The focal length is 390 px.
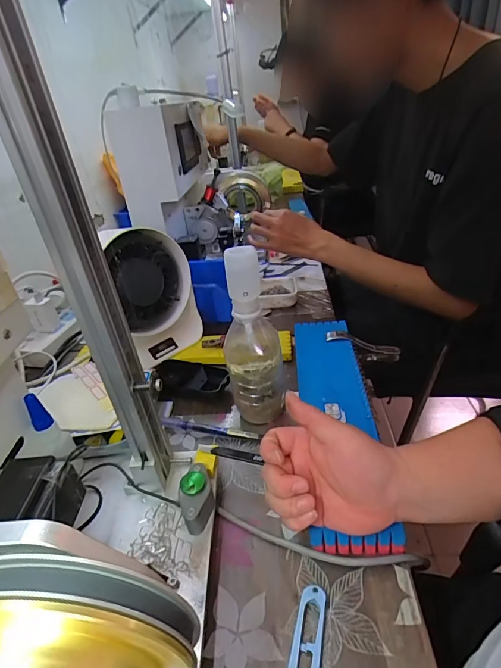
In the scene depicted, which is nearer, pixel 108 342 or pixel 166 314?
pixel 108 342

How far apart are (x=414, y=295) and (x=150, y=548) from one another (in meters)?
0.53

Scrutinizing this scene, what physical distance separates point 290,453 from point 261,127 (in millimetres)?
1878

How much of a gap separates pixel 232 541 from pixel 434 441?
0.20m

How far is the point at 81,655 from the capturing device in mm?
143

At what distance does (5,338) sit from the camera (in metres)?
0.31

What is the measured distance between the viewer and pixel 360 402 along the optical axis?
46.1cm

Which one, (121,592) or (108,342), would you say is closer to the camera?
(121,592)

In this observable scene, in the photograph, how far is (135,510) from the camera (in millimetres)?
378

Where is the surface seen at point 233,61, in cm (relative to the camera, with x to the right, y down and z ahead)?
(-9.0, -143.7, 205.6)

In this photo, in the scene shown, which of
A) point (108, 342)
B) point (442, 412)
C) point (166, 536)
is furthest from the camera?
point (442, 412)

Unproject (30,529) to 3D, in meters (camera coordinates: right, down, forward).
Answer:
(-0.091, 0.080, 0.160)

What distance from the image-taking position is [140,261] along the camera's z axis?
1.799 ft

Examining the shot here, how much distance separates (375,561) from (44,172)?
0.38 metres

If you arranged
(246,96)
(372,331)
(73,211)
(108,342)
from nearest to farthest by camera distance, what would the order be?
(73,211) < (108,342) < (372,331) < (246,96)

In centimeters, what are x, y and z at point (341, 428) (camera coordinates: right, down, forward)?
(7.3, 7.6, 31.1)

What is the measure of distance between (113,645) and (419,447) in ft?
0.87

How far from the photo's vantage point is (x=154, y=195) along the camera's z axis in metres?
0.72

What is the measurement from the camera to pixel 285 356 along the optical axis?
582mm

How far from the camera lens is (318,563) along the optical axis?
1.102 feet

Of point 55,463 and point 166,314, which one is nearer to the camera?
point 55,463

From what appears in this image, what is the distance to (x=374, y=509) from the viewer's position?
0.31 meters

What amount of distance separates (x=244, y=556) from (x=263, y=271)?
588 millimetres
